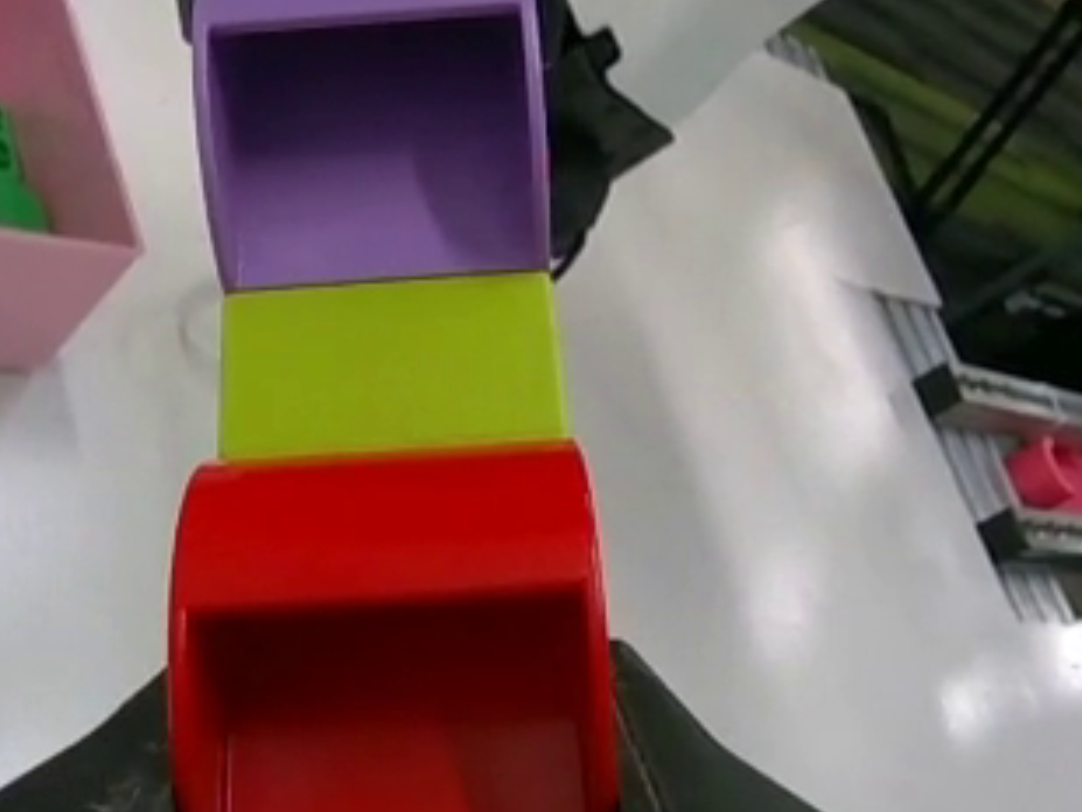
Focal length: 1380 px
Q1. Which of the two, the red lego near 386,687 or the yellow-green lego near 425,362, is longer in real life?
A1. the red lego

Q2. Which way should someone move the purple lego near 372,106 so it appears centred left-to-right in the photo, with the camera unchanged?
A2. right

Q3. Ignoring horizontal offset, is the purple lego near 372,106 down or up from the yellow-green lego near 425,362 in the frame?
A3. up

Q4. Quick one: in the image, is the purple lego near 372,106 down or up from the red lego near 386,687?
A4. up

